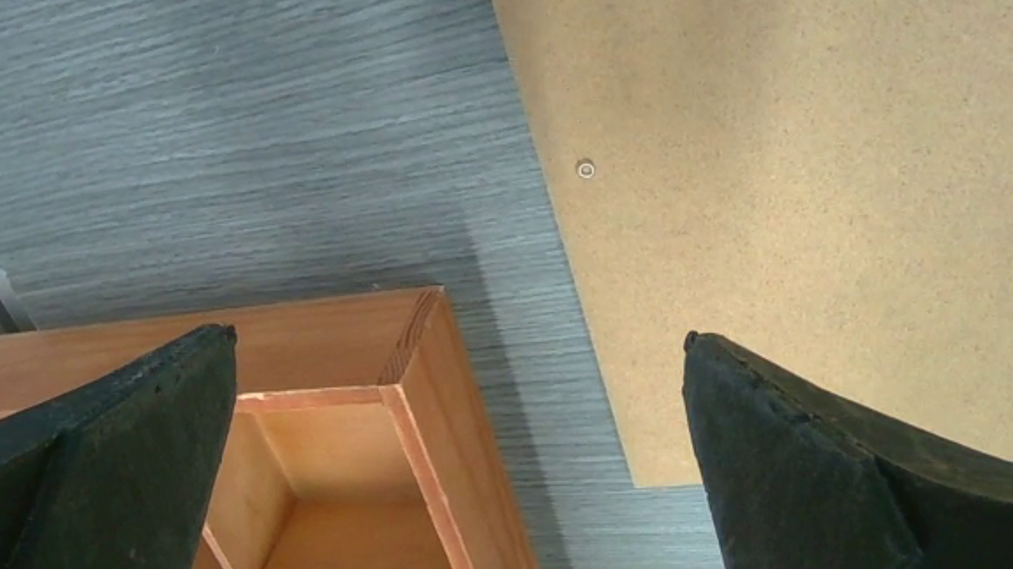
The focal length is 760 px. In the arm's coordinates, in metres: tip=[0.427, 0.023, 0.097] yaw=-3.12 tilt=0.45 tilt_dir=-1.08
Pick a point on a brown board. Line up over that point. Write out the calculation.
Brown board: pixel (862, 23)
Where the gripper would land: (518, 188)
Error right in the picture ≈ 0.080 m
Error up in the picture ≈ 0.050 m
Picture right, in the arm's axes = (cos(yaw), sin(yaw)) = (cos(-3.12), sin(-3.12)) = (-1.000, -0.022)
Picture up, in the arm's axes = (-sin(yaw), cos(yaw)) = (0.022, -1.000)
Move = error right × picture right + error up × picture up = 0.080 × (-1.000, -0.022) + 0.050 × (0.022, -1.000) = (-0.079, -0.052) m
New position = tip + move = (0.427, 0.023) + (-0.079, -0.052) = (0.348, -0.029) m
Distance to move = √((-0.079)² + (-0.052)²) = 0.095 m
Lined up before moving (within 0.02 m)? 0.095 ≥ 0.02, so no
